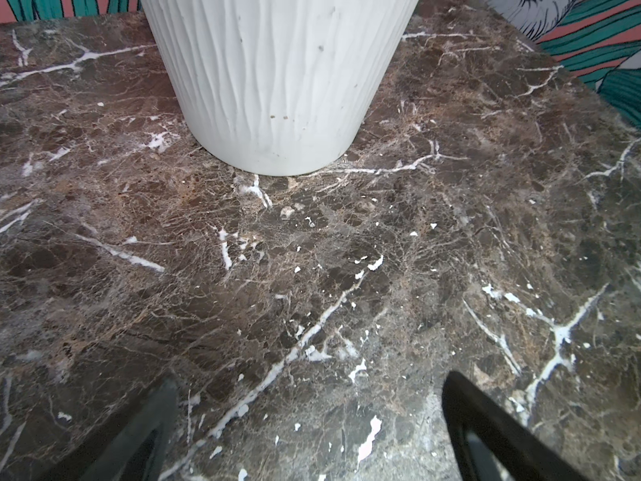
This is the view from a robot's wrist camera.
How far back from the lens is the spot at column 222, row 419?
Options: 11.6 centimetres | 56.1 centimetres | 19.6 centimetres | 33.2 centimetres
19.6 centimetres

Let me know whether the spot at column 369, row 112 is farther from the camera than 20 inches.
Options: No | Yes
No

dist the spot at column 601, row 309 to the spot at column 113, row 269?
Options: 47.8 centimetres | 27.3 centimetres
47.8 centimetres

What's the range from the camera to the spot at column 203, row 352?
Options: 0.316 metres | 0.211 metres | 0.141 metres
0.211 metres

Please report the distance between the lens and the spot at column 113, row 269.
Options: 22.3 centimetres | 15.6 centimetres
22.3 centimetres

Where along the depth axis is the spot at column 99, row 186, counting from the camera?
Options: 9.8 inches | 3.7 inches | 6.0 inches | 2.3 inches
9.8 inches

